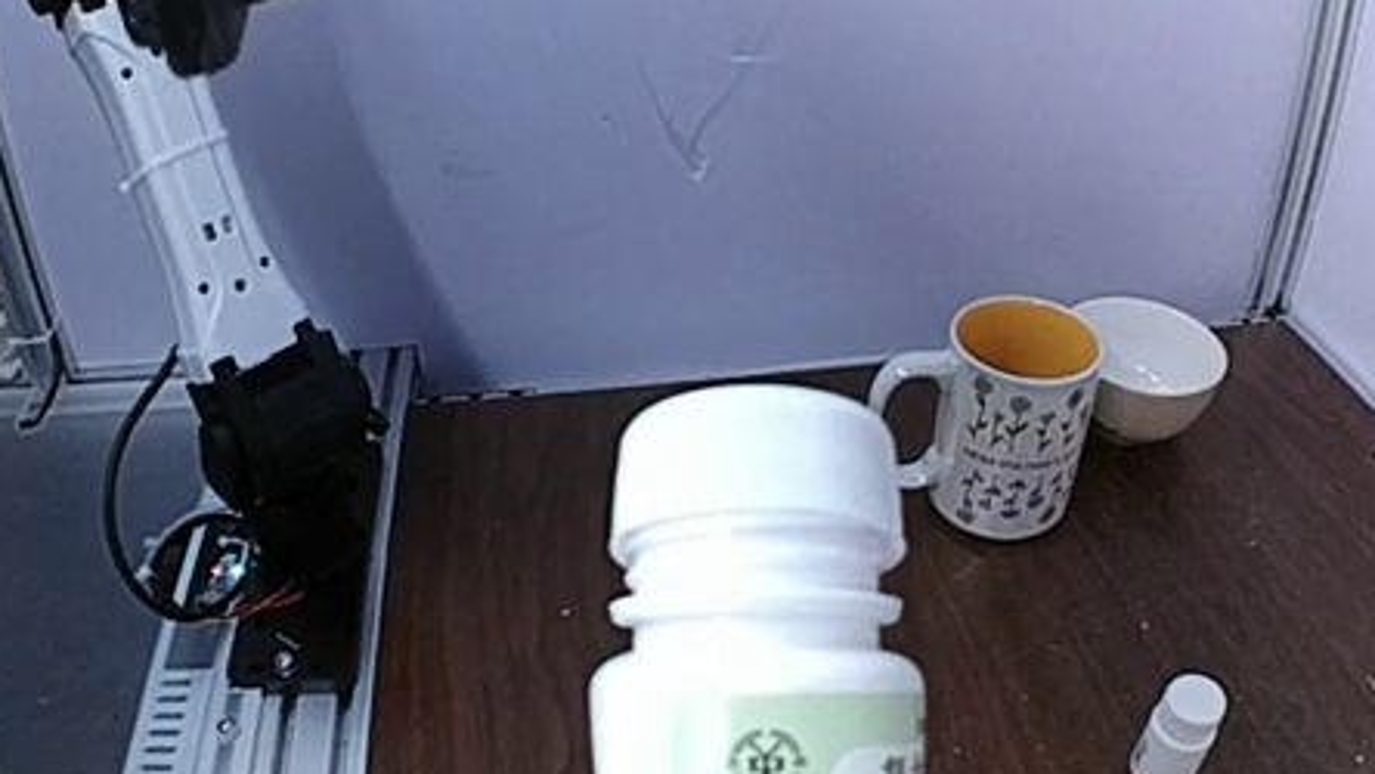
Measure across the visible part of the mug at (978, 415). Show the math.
Real size ≈ 13.3 cm
Opposite edges: (949, 518), (1012, 298)
Size in the image = √((1012 - 949)² + (518 - 298)²) = 229 px
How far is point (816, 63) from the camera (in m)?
0.705
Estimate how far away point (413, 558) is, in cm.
57.1
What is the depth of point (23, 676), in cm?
45.6
